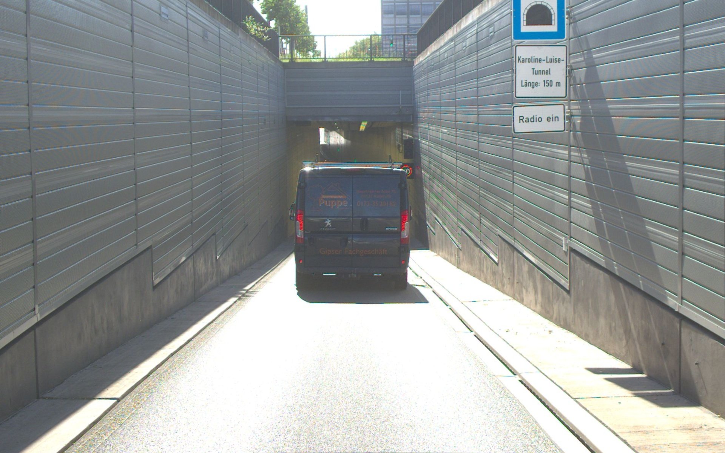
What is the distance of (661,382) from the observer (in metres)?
10.7

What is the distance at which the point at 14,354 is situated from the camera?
29.0ft

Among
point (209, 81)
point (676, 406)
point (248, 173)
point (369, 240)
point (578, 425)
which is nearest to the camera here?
point (578, 425)

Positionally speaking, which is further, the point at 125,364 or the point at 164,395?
the point at 125,364

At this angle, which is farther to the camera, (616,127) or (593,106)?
(593,106)

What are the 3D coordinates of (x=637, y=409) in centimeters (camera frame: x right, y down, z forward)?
(204, 137, 950)

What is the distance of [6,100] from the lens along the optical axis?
8681 millimetres

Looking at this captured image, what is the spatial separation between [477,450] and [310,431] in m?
1.25

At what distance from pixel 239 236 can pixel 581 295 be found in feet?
39.4

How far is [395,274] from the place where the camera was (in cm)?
2192

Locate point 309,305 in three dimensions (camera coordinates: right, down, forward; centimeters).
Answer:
(-77, 126, 1951)

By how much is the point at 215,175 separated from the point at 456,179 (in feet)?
43.2

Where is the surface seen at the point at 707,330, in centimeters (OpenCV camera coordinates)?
(251, 78, 937)

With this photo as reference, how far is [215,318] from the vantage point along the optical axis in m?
16.8

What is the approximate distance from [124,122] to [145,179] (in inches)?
56.5

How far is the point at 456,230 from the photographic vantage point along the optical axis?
33.8m

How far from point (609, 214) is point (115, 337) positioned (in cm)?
500

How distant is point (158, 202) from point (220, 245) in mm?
6659

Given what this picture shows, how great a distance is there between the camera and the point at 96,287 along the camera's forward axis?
11692 millimetres

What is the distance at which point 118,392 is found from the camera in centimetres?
1025

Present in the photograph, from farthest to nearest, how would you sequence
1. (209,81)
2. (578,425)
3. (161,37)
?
1. (209,81)
2. (161,37)
3. (578,425)

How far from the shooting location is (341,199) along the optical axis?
865 inches

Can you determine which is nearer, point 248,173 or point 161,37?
point 161,37
